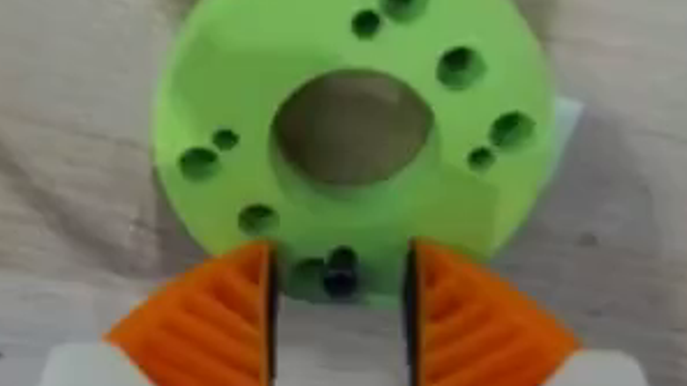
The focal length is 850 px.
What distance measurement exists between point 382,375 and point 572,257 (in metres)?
0.06

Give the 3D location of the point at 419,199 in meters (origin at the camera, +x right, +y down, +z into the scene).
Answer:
(0.018, 0.002, 0.204)

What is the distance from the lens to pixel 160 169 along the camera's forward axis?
0.624 ft

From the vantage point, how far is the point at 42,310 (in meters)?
0.23

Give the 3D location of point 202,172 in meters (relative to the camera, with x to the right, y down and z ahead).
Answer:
(-0.033, -0.005, 0.195)

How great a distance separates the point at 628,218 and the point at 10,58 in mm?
158

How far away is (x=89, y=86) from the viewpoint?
0.660 feet

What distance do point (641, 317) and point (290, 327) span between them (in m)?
0.10

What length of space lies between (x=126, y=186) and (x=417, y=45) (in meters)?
0.08

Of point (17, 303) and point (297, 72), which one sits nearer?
point (297, 72)

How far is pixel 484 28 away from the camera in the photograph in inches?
6.93

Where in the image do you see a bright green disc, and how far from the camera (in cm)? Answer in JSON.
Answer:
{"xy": [246, 38], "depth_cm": 17.7}

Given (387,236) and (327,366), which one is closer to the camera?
(387,236)

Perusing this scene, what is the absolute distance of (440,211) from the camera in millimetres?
207

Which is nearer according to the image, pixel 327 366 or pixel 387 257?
pixel 387 257

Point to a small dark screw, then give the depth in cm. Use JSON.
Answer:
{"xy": [327, 273], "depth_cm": 20.8}

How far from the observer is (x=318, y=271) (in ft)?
0.69

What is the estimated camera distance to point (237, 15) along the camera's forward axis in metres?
0.17

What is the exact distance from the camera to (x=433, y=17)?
0.17 metres
